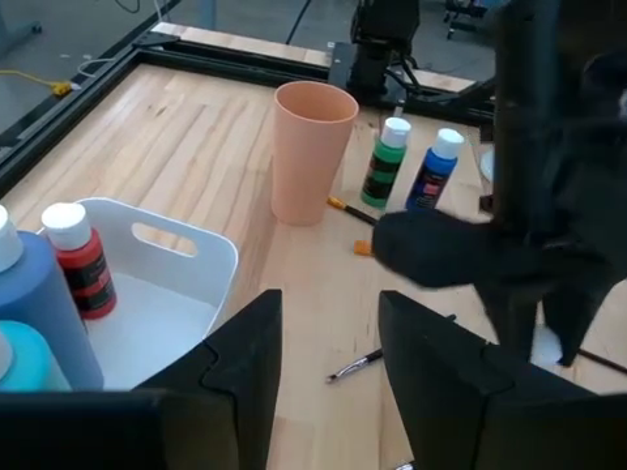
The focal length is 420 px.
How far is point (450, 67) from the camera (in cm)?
320.3
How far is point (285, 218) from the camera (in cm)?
45.1
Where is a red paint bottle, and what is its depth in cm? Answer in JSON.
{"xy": [72, 234], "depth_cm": 26.2}
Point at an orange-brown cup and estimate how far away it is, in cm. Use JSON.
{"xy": [315, 109], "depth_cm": 41.9}
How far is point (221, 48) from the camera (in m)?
0.715
